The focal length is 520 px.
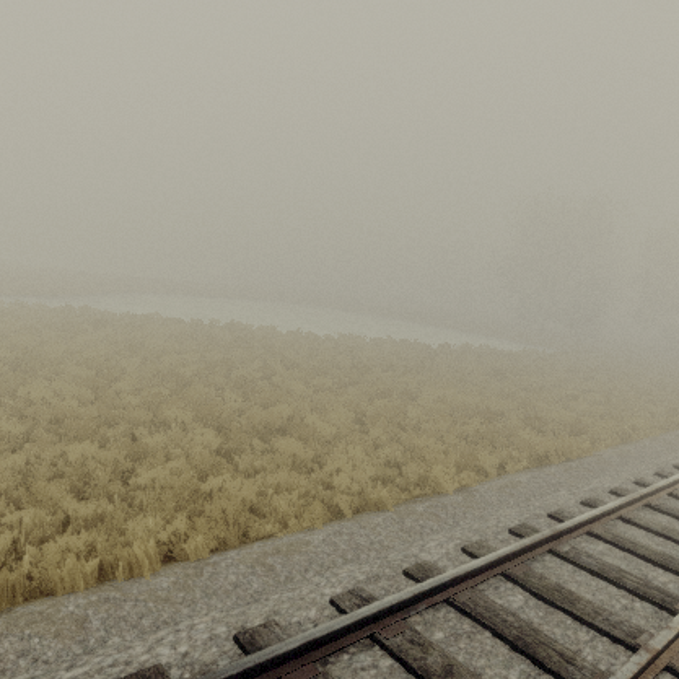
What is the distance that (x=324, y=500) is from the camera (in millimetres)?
8482

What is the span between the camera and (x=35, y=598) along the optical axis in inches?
209

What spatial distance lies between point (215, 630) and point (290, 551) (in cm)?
180

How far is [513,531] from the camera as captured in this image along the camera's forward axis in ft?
24.2

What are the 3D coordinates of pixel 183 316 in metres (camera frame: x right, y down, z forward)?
(-10.34, -1.49, 33.05)

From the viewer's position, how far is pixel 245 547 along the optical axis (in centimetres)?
637

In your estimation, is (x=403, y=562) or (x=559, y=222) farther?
(x=559, y=222)

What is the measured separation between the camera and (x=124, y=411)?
34.7 ft

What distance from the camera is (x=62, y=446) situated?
8326mm

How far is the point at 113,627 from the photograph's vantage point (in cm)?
448

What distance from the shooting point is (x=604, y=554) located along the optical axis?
7.33 meters

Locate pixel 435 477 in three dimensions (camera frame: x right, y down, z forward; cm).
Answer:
(153, 229, 911)

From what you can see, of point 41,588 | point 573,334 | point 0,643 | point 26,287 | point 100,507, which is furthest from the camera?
point 573,334

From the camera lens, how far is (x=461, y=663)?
15.3ft

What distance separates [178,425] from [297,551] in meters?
5.20

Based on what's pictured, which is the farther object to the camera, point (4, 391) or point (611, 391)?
point (611, 391)

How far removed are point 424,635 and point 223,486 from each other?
144 inches

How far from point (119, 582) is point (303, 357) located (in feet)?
51.0

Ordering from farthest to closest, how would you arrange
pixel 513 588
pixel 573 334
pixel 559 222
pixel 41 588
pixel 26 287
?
pixel 573 334 > pixel 559 222 > pixel 26 287 > pixel 513 588 > pixel 41 588

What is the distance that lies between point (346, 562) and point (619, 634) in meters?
2.69

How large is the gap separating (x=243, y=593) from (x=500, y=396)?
47.3ft

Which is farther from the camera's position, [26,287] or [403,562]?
[26,287]
